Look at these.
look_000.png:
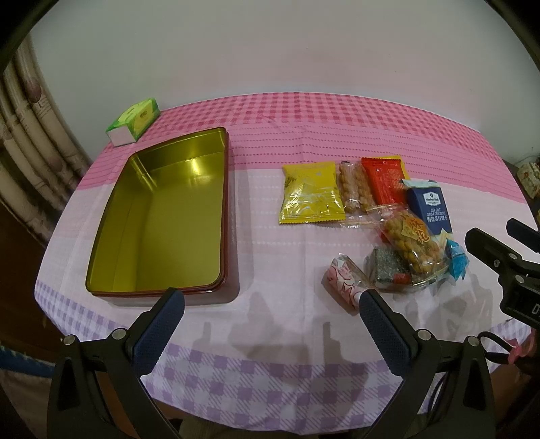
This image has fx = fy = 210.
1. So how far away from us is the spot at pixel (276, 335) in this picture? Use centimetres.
17.2 centimetres.
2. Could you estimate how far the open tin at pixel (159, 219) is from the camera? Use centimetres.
25.7 centimetres.
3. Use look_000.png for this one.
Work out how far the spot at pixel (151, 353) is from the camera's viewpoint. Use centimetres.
6.3 centimetres.
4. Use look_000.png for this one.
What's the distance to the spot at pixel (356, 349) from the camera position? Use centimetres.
15.5 centimetres.
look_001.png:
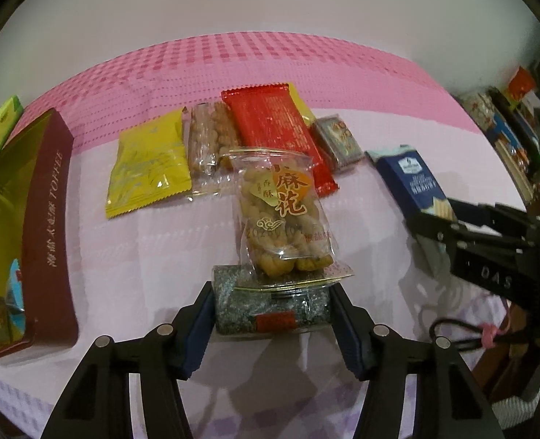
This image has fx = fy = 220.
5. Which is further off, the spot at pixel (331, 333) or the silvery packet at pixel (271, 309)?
The spot at pixel (331, 333).
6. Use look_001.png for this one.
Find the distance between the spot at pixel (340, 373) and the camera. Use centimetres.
10.9 centimetres.
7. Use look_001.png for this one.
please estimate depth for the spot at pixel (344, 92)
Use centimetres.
24.5 centimetres.
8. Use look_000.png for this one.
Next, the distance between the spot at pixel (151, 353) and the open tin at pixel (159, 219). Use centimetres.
22.9 centimetres.
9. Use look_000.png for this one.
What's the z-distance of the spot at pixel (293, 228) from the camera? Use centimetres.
23.1 centimetres.
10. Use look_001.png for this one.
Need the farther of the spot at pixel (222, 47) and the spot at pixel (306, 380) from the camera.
The spot at pixel (222, 47).
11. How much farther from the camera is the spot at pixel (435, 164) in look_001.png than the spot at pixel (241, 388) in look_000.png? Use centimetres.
6.4 centimetres.
